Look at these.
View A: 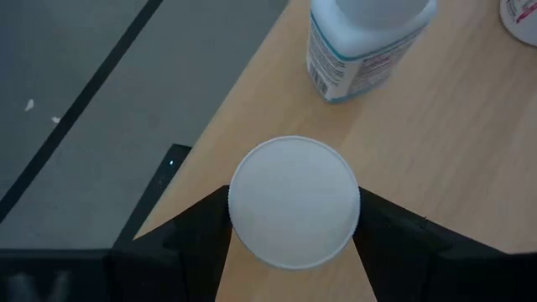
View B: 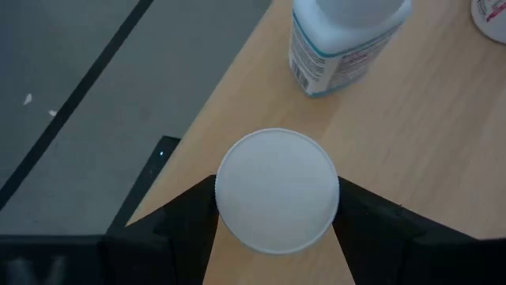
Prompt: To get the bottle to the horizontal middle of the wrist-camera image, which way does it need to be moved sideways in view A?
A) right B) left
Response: B

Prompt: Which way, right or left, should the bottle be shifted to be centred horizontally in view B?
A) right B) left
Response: B

